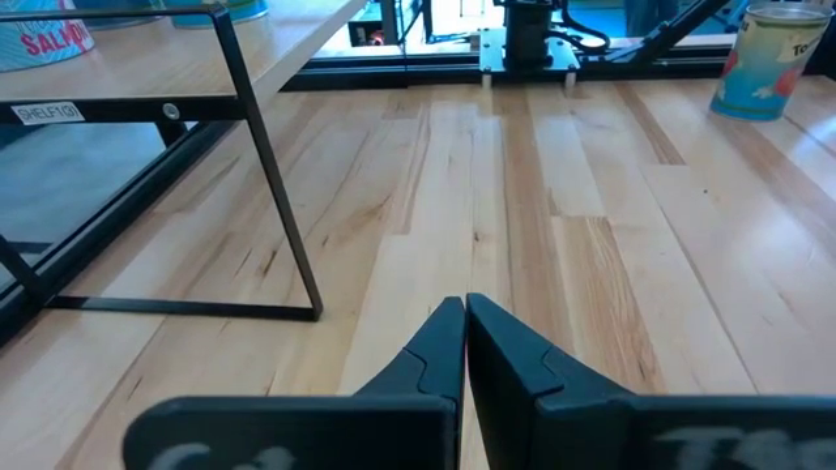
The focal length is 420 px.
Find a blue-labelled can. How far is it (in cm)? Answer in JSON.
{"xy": [771, 59], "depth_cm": 40.1}
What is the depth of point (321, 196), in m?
0.379
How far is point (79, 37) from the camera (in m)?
0.242
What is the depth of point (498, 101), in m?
0.516
